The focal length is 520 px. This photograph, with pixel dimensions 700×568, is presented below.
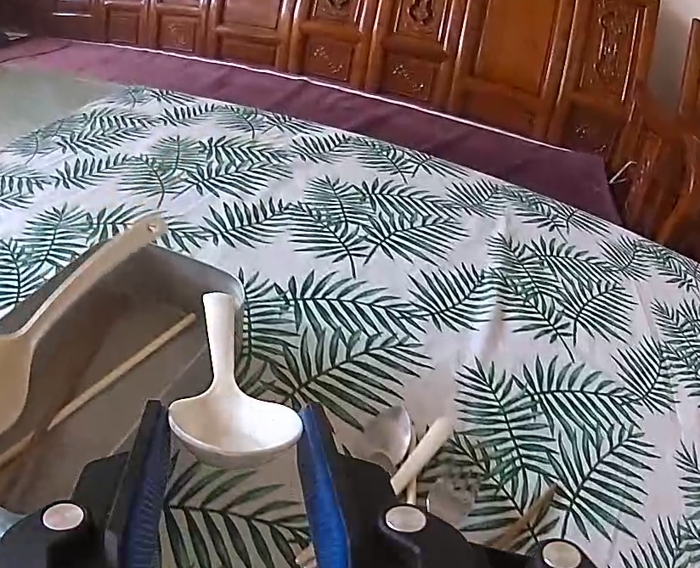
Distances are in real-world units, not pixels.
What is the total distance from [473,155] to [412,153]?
408 millimetres

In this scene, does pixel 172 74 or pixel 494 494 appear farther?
pixel 172 74

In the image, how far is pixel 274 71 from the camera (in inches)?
50.92

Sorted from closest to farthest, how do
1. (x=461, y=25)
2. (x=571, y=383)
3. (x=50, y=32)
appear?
(x=571, y=383) → (x=461, y=25) → (x=50, y=32)

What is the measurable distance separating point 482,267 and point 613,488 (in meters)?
0.251

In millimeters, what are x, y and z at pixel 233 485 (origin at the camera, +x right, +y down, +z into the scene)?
(-63, 115, 278)

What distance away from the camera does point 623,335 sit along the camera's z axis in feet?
1.520

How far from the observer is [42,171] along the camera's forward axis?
0.513 m

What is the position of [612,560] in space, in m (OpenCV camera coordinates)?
(0.181, 0.172, 0.275)

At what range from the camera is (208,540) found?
0.811ft

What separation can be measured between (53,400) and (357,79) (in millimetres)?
1204

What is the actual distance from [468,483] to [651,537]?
0.151 metres

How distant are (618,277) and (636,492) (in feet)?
0.953

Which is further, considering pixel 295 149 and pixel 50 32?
pixel 50 32

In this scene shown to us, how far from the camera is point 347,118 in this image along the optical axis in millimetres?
1077

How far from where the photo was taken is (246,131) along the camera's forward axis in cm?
67.0

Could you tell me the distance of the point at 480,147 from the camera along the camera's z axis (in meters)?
1.081

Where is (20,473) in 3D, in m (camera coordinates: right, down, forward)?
(-0.184, 0.112, 0.243)

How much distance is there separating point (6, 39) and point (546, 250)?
1866 millimetres

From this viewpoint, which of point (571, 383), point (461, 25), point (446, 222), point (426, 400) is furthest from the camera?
point (461, 25)

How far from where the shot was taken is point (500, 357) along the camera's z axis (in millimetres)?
409

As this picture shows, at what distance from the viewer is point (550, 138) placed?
1.209m
